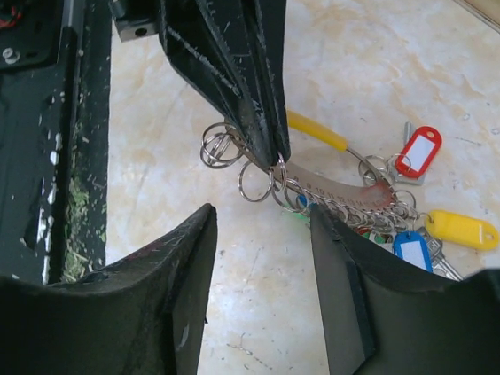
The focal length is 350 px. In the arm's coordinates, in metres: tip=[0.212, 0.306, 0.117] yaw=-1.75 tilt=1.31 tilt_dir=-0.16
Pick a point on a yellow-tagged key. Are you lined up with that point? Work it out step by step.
Yellow-tagged key: pixel (476, 233)
Going straight down, the gripper lands at: (274, 257)
Error right in the picture: about 0.136 m
Error up in the picture: about 0.011 m
Picture right, in the arm's axes = (cos(yaw), sin(yaw)) = (cos(-1.75), sin(-1.75)) = (-0.178, -0.984)
Picture up, in the arm's axes = (-sin(yaw), cos(yaw)) = (0.984, -0.178)
Move = error right * picture right + error up * picture up = 0.136 * (-0.178, -0.984) + 0.011 * (0.984, -0.178) = (-0.013, -0.136) m
New position = tip + move = (0.212, 0.306) + (-0.013, -0.136) = (0.199, 0.170) m
Length of the move = sqrt((-0.013)^2 + (-0.136)^2) = 0.137 m
Lined up (within 0.02 m)? 0.137 >= 0.02, so no
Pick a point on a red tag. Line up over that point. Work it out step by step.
Red tag: pixel (421, 149)
Going straight down, the gripper lands at: (274, 257)
Error right in the picture: about 0.113 m
Error up in the picture: about 0.078 m
Picture right, in the arm's axes = (cos(yaw), sin(yaw)) = (cos(-1.75), sin(-1.75)) = (-0.178, -0.984)
Picture up, in the arm's axes = (-sin(yaw), cos(yaw)) = (0.984, -0.178)
Move = error right * picture right + error up * picture up = 0.113 * (-0.178, -0.984) + 0.078 * (0.984, -0.178) = (0.057, -0.125) m
New position = tip + move = (0.212, 0.306) + (0.057, -0.125) = (0.269, 0.181) m
Length of the move = sqrt(0.057^2 + (-0.125)^2) = 0.137 m
Lined up to begin with (within 0.02 m)? 0.137 >= 0.02, so no
